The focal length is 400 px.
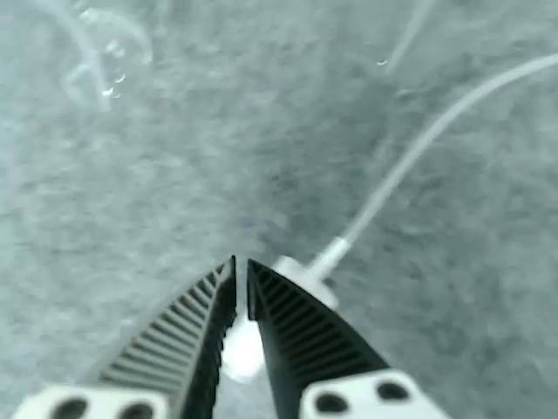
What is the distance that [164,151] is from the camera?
0.548 ft

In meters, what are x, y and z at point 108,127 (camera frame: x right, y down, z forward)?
(-0.068, -0.033, 0.166)

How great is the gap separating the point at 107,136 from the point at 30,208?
4.7cm

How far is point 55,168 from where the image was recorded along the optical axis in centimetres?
17.0

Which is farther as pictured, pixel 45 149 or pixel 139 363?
pixel 45 149

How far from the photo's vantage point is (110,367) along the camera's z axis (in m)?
0.081

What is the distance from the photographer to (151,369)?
0.079 meters

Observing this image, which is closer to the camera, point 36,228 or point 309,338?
point 309,338

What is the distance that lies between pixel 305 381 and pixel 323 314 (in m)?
0.021

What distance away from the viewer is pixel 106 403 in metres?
0.068

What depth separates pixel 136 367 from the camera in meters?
0.080

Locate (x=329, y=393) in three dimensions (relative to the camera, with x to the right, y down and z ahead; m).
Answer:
(0.010, 0.033, 0.070)

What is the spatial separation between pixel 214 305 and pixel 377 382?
0.043 m

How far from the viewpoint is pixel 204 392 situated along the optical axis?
0.289 feet

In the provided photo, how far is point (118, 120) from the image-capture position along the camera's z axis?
165 millimetres

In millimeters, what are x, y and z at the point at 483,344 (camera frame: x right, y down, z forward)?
(84, 55, 158)

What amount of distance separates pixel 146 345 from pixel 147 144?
101 mm

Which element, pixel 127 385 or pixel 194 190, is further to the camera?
pixel 194 190

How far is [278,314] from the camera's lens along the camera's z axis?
0.321 feet

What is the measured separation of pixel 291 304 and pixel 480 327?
0.099m
